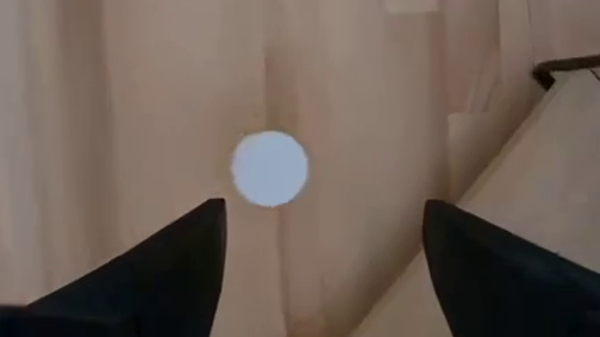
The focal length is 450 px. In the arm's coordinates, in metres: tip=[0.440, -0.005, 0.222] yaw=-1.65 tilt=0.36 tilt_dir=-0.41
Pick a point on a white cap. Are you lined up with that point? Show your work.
White cap: pixel (270, 168)
Spot straight below the gripper: (277, 176)
Offset right in the image ≈ -0.003 m
Offset up in the image ≈ 0.005 m
Image right, in the arm's axes = (cos(yaw), sin(yaw)) = (cos(-1.65), sin(-1.65)) = (-0.079, -0.997)
Image up, in the arm's axes = (-sin(yaw), cos(yaw)) = (0.997, -0.079)
Move = offset right × image right + offset up × image up = -0.003 × (-0.079, -0.997) + 0.005 × (0.997, -0.079) = (0.005, 0.003) m
New position = tip + move = (0.440, -0.005) + (0.005, 0.003) = (0.445, -0.002) m
Length of the move = √(0.005² + 0.003²) = 0.006 m
Lined up (within 0.02 m)? 0.006 < 0.02, so yes
